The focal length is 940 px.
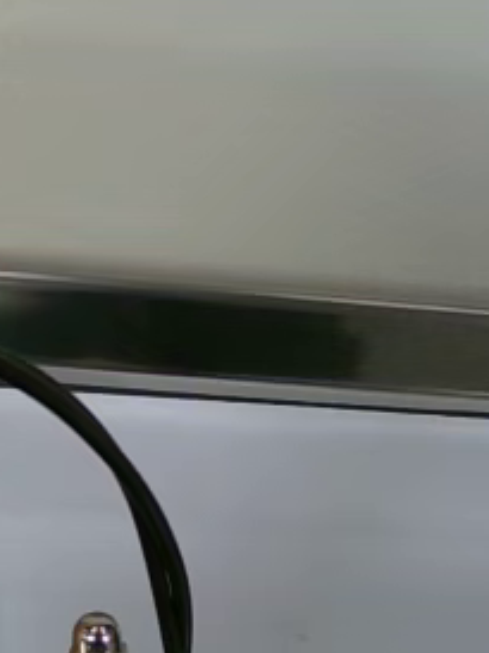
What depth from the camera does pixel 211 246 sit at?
5.76 inches

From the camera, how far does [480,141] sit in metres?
0.15

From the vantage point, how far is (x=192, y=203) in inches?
5.68

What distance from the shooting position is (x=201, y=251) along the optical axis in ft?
0.48

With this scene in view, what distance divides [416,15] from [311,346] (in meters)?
0.06

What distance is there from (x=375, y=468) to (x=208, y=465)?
28mm

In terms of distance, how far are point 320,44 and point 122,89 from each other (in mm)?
30

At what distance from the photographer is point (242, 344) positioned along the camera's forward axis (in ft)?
0.39

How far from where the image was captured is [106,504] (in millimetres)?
152

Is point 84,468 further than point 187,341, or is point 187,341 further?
point 84,468

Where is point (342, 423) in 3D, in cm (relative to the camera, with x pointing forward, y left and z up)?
(15.6, -1.6, -1.6)

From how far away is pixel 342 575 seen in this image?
16.3 centimetres

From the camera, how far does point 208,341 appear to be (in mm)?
119

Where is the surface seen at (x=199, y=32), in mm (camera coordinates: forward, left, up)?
(138, 7, 42)

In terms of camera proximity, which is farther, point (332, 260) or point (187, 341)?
point (332, 260)

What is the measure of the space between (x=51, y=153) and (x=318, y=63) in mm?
41

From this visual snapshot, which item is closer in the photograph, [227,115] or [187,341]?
[187,341]

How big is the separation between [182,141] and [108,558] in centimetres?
6.9

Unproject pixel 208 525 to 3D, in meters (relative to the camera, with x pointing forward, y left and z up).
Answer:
(0.157, 0.006, -0.034)

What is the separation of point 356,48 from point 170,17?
2.8cm

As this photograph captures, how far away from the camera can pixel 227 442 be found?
0.15 metres
